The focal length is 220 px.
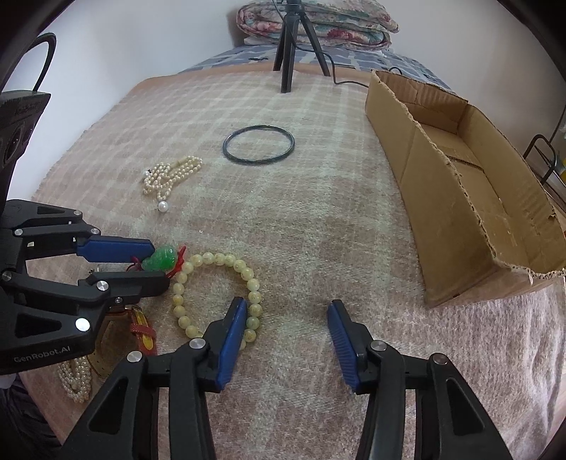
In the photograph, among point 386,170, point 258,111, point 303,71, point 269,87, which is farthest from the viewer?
point 303,71

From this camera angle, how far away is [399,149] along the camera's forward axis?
0.14 meters

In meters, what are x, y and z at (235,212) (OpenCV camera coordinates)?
(-0.035, -0.024, 0.152)

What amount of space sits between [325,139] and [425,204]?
123 mm

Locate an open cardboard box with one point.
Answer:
(471,184)

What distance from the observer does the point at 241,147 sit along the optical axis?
19.3 cm

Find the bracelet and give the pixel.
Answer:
(219,260)

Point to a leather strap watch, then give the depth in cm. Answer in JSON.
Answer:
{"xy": [142, 329], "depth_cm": 9.9}

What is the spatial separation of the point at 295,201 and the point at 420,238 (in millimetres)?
91

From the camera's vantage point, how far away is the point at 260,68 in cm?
35.8

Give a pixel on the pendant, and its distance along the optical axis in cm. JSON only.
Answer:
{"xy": [161, 258], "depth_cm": 12.8}

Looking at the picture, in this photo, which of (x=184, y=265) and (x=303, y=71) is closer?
(x=184, y=265)

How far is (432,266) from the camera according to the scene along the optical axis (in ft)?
0.35

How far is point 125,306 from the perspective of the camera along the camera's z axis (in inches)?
3.98

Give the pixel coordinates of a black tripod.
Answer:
(290, 48)

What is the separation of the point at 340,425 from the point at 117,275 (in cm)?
14.6

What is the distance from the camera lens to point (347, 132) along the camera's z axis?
203mm

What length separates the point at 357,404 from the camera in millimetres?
89

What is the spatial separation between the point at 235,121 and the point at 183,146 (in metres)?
0.07

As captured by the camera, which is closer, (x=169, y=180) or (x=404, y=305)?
(x=404, y=305)

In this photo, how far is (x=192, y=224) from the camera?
0.488 feet

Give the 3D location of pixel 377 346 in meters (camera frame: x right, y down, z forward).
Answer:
(0.036, 0.039, 0.074)
